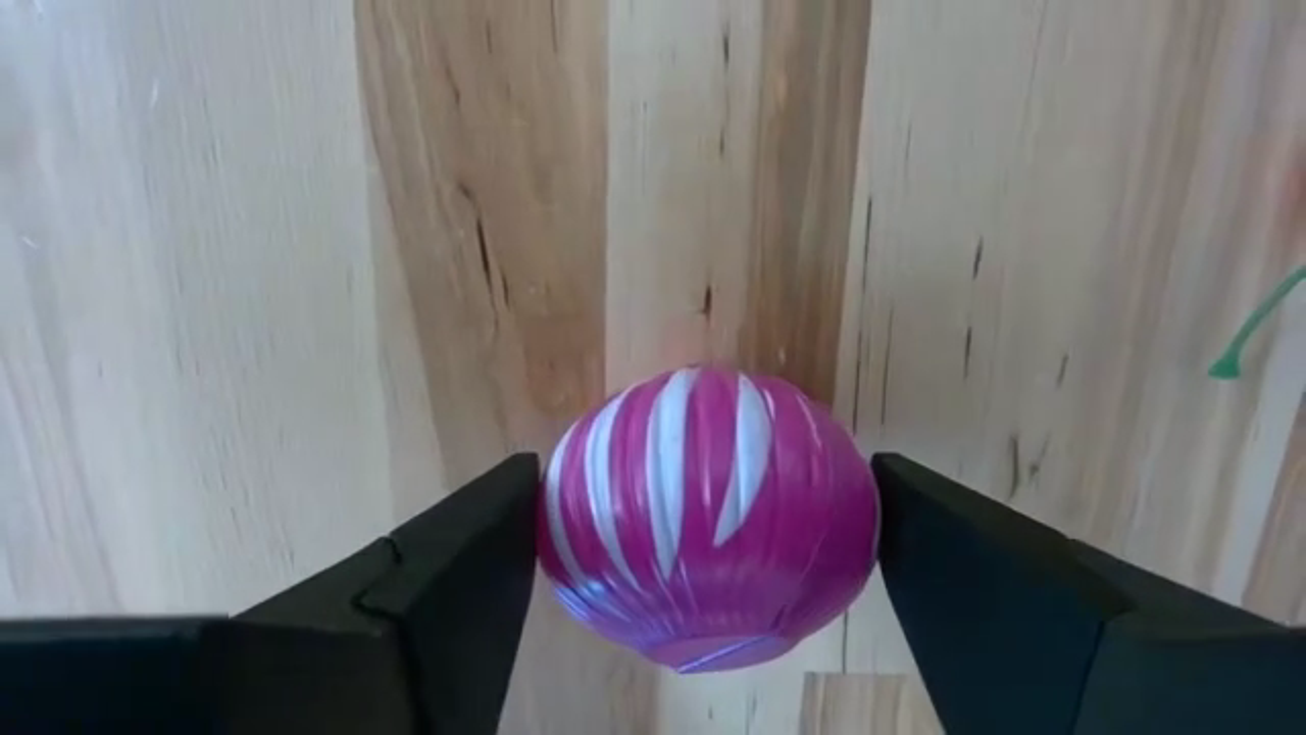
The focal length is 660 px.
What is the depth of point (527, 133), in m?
0.115
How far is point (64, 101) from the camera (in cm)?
11.6
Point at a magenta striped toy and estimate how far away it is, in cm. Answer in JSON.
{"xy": [707, 517], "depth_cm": 8.5}
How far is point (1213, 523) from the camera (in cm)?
13.0
